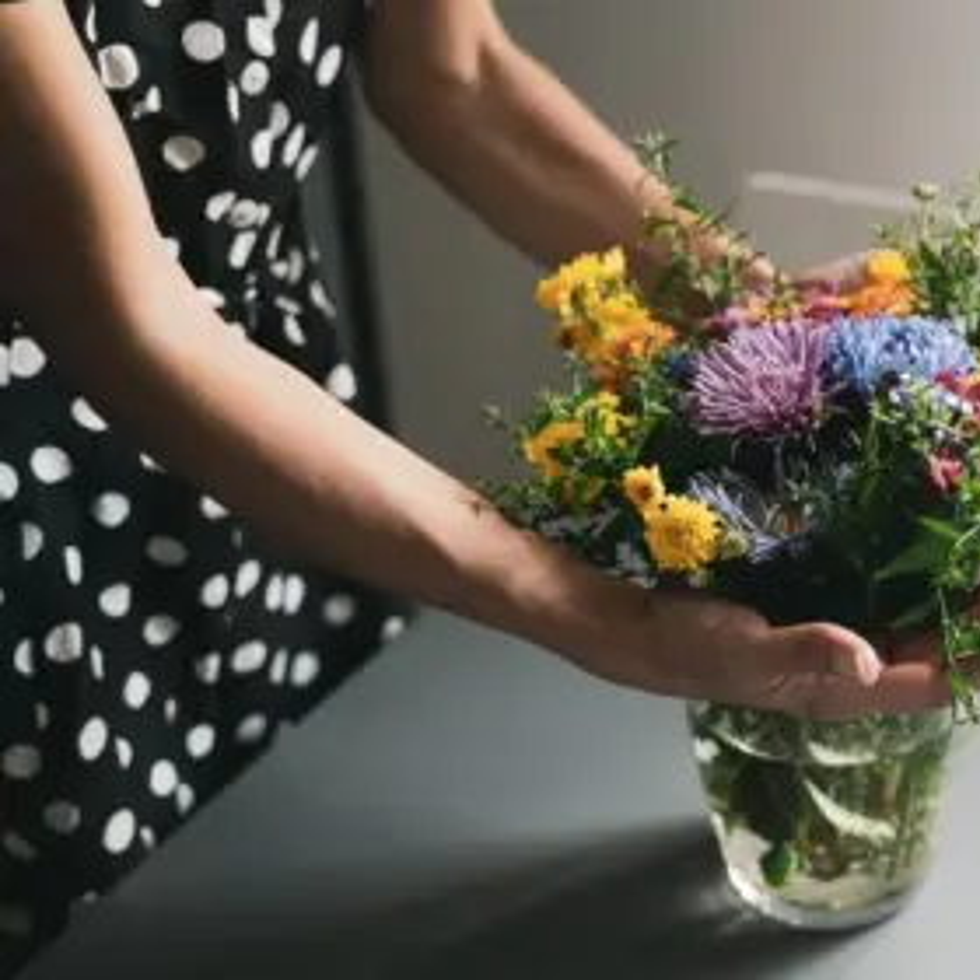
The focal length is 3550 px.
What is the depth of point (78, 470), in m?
1.879
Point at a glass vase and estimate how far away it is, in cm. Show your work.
Location: (824, 810)
Edges: (701, 782), (932, 834)
Size in the image = sqrt((932 - 701)^2 + (834 - 782)^2) = 237 px
Physical size ≈ 11.0 cm
Depth = focal length * physical size / size in the image = 3550 * 11.0 / 237 = 164.8 cm
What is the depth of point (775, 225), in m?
2.197
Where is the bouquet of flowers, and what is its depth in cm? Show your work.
Location: (848, 498)
Edges: (785, 918), (918, 190)
Size in the image = sqrt((918 - 785)^2 + (918 - 190)^2) = 740 px
Physical size ≈ 32.4 cm
Depth = focal length * physical size / size in the image = 3550 * 32.4 / 740 = 155.4 cm
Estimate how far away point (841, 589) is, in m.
1.560
